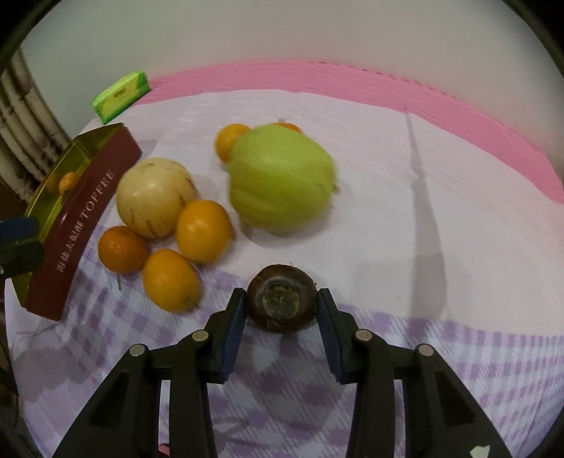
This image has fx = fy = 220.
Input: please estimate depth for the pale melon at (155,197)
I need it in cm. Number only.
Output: 11.9
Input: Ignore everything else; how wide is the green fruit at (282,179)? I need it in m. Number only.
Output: 0.059
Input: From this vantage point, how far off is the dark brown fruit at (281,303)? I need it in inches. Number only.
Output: 4.1
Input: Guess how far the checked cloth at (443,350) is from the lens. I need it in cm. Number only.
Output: 8.9
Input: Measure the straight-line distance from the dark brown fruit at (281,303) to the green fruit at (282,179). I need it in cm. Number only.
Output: 6.0
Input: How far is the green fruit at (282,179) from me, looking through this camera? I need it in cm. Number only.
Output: 10.0
